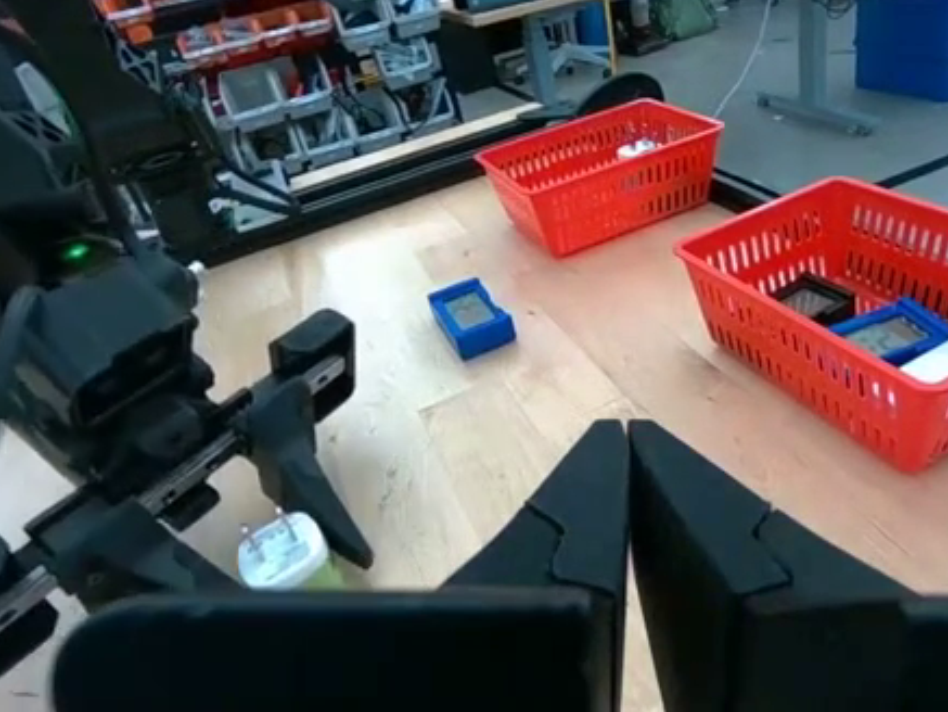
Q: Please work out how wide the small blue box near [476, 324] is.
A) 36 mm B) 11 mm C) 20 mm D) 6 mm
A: A
